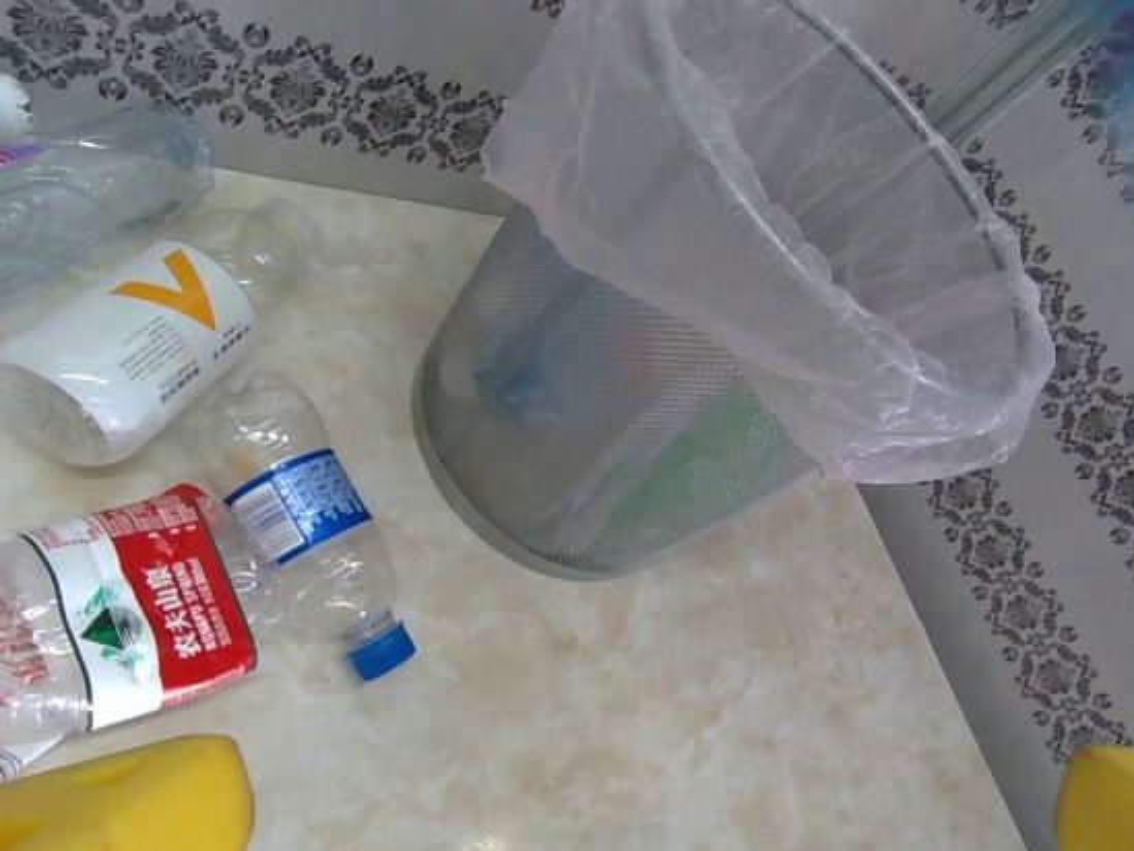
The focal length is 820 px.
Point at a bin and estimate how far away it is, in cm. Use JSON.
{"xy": [600, 459], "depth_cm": 41.8}
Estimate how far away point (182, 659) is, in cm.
32.2
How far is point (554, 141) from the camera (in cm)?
32.4
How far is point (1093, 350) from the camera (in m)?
0.666
